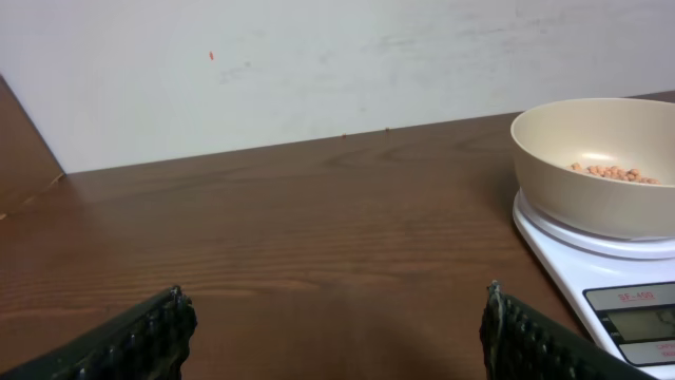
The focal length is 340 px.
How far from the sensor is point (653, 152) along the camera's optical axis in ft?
1.028

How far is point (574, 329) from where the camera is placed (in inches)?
9.60

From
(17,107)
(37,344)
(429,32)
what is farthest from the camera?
(17,107)

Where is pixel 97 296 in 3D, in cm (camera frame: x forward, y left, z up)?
(34.6, 24.7, -10.7)

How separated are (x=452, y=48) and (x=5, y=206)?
0.749 meters

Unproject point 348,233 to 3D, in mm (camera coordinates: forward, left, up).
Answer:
(373, -9, -47)

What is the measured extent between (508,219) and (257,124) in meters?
0.422

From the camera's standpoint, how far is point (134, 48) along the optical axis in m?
0.525

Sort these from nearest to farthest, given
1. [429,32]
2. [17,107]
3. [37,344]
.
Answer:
[37,344], [429,32], [17,107]

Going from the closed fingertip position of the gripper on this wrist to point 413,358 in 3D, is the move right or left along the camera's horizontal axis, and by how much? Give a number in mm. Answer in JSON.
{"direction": "right", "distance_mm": 54}

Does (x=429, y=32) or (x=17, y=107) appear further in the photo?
(x=17, y=107)

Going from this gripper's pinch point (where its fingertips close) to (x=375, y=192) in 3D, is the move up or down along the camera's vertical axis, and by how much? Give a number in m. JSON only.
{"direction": "up", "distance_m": 0.031}

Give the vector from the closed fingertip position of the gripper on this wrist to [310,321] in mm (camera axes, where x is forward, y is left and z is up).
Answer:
(188, 23, -75)

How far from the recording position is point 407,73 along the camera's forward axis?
55.4 centimetres

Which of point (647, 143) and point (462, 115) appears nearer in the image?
point (647, 143)

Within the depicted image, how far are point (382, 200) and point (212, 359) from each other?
0.248 meters

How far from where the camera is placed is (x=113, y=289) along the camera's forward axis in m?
0.351

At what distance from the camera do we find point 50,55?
1.730 feet

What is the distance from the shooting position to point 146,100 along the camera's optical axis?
1.858ft

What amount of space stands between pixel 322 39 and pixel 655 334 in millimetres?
502

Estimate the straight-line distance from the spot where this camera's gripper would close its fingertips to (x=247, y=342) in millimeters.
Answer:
214

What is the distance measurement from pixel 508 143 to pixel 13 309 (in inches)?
24.85

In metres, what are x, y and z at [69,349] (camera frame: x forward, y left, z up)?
(0.063, 0.051, -0.030)

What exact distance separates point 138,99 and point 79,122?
0.119 m

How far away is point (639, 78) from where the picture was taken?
1.862 ft

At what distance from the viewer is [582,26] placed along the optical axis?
52.3 cm

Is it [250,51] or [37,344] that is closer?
[37,344]
